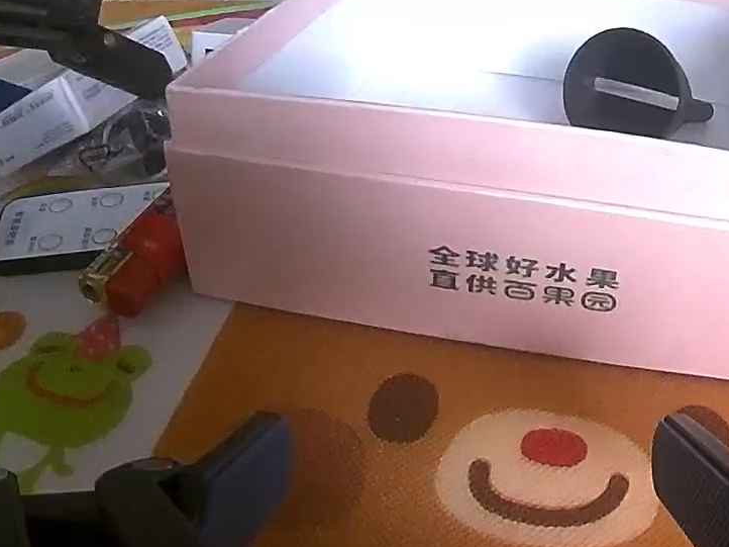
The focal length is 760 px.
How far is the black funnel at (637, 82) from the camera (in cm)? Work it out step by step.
True size ≈ 5.0 cm
Edges: (565, 72), (691, 90)
Size in pixels = √((691 − 565)² + (90 − 72)²) = 127 px
Distance = focal length × true size ÷ size in pixels = 760 × 5.0 ÷ 127 = 29.9 cm
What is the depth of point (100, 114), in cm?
25.2
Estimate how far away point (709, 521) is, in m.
0.10
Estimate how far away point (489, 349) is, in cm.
20.9
